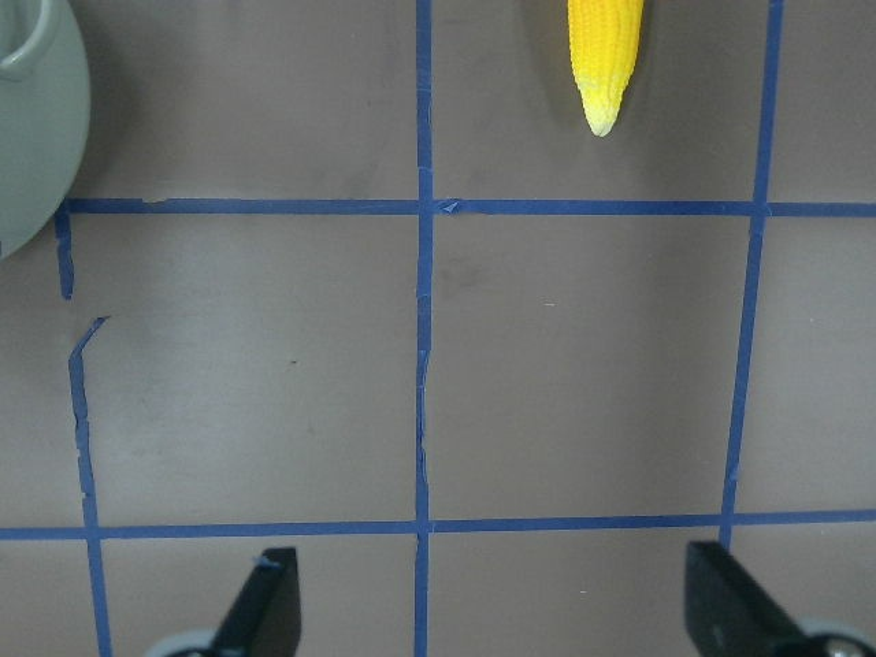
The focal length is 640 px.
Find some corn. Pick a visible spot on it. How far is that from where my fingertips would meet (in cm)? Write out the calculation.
Where the fingertips would meet: at (487, 557), depth ≈ 16.0 cm
Corn: at (604, 26), depth ≈ 38.4 cm
Ahead = object depth - fingertip depth = 38.4 - 16.0 = 22.4 cm
Right of the fingertips ≈ 8.7 cm
Down from the fingertips ≈ -24.0 cm
Straight-line distance = √(ahead² + right² + down²) = √(22.4² + 8.7² + (-24.0)²) = 34.0 cm
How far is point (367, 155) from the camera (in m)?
0.428
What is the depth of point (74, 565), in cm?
47.4
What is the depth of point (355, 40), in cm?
41.3
